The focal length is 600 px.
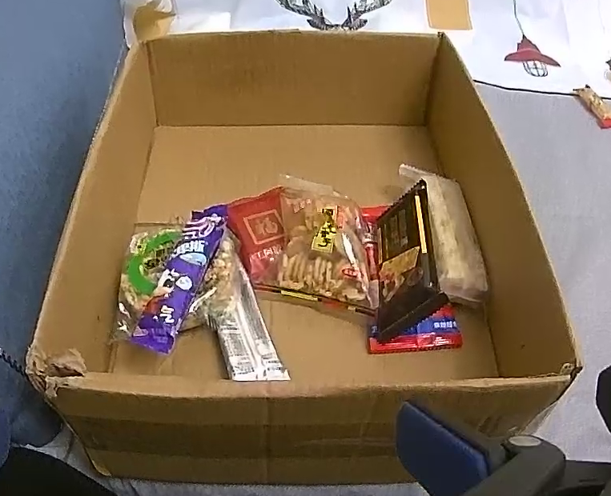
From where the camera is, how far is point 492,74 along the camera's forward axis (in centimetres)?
68.3

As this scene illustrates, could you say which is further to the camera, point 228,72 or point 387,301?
point 228,72

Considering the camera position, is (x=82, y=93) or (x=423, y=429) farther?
(x=82, y=93)

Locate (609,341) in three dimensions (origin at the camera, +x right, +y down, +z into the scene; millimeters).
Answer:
(249, 73, 434)

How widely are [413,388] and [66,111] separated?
36.1cm

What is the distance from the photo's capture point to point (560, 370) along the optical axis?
285 millimetres

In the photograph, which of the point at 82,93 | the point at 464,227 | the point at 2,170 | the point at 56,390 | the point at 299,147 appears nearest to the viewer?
the point at 56,390

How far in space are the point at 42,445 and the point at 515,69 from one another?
658 millimetres

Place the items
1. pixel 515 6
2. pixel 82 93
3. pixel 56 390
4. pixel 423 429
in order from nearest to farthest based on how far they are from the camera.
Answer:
1. pixel 423 429
2. pixel 56 390
3. pixel 82 93
4. pixel 515 6

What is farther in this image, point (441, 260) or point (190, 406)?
point (441, 260)

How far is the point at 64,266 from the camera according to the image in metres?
0.321

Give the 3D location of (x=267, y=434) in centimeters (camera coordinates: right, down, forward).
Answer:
(-1.9, 9.9, 30.5)

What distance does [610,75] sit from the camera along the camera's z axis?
69.3cm

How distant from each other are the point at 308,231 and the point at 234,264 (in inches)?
2.33

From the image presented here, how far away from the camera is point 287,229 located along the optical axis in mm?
447

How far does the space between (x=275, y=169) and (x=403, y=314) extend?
204 millimetres

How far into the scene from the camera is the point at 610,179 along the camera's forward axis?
0.563 m

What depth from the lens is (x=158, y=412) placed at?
0.284m

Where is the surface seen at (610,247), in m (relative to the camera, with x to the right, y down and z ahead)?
(0.285, -0.001, 0.502)

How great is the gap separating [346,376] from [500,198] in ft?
0.521

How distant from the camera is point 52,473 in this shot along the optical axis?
36.0 centimetres

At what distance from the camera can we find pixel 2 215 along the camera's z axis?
1.159 feet

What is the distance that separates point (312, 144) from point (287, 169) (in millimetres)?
41
